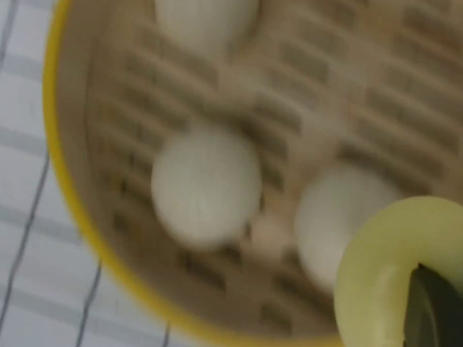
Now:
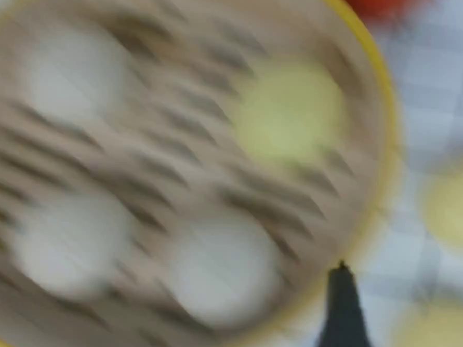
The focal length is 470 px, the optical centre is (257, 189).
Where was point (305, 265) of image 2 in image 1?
hidden
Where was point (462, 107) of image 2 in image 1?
out of view
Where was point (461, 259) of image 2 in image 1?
out of view
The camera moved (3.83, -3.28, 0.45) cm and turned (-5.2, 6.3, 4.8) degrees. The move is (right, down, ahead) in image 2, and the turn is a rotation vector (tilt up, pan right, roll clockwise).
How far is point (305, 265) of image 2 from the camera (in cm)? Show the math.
Match in image 1: hidden, so can't triangulate
Depth by eye ≈ 21.4 cm
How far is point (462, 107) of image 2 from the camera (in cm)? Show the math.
Match in image 1: out of view, so can't triangulate
Depth by eye ≈ 27.7 cm
